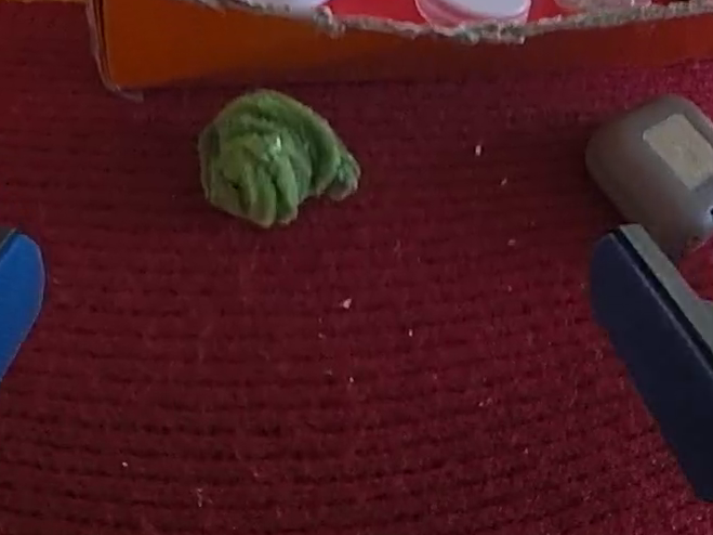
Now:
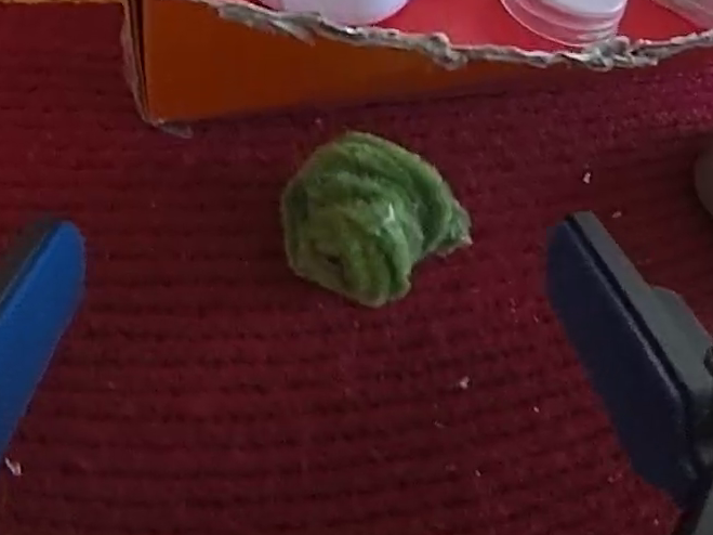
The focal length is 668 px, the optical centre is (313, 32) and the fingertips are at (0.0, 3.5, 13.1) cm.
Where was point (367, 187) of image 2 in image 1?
[262, 126]
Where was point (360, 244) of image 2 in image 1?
[252, 168]
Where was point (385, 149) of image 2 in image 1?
[283, 101]
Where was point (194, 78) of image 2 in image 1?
[140, 48]
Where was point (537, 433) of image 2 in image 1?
[411, 354]
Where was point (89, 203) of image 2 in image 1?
[56, 146]
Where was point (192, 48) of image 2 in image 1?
[136, 20]
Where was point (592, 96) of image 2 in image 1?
[495, 88]
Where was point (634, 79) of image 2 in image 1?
[537, 75]
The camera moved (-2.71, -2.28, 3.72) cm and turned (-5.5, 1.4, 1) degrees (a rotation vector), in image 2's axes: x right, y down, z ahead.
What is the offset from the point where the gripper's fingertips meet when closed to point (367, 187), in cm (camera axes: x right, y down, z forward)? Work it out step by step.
Same point in image 1: (262, 126)
Lens distortion: small
Without the rotation = (262, 126) rotated by (5.5, -1.4, -1) degrees = (247, 62)
Parallax in y = 62 − 187 = -125 px
Pixels from centre = 62 − 32 = 30 px
Depth = (focal length × move down − pixels from centre × move ahead) / parallax = (668 × (-2.28) − 30 × 3.72) / (-125) = (-1523.04 − 111.6) / (-125) = -1634.64 / (-125) = 13.1 cm
Right of the camera = (x − centre x) × depth / focal length = (367 − 313) × 13.1 / 668 = 1.1 cm
Down from the camera = (y − centre y) × depth / focal length = (187 − 32) × 13.1 / 668 = 3.0 cm
Offset = (right, down, depth) − fingertips = (1.1, 3.0, 13.1) − (0.0, 3.5, 13.1) = (1.1, -0.5, 0.0) cm
Would closing now pinch that exact spot? yes
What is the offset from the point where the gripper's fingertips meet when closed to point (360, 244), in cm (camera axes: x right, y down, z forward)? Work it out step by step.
Same point in image 1: (252, 168)
Lens distortion: small
Without the rotation = (252, 168) rotated by (5.5, -1.4, -1) degrees = (238, 104)
Parallax in y = 104 − 244 = -140 px
Pixels from centre = 104 − 32 = 72 px
Depth = (focal length × move down − pixels from centre × move ahead) / parallax = (668 × (-2.28) − 72 × 3.72) / (-140) = (-1523.04 − 267.84) / (-140) = -1790.88 / (-140) = 12.8 cm
Right of the camera = (x − centre x) × depth / focal length = (360 − 313) × 12.8 / 668 = 0.9 cm
Down from the camera = (y − centre y) × depth / focal length = (244 − 32) × 12.8 / 668 = 4.1 cm
Offset = (right, down, depth) − fingertips = (0.9, 4.1, 12.8) − (0.0, 3.5, 13.1) = (0.9, 0.6, -0.3) cm
Would closing now pinch that exact spot? yes
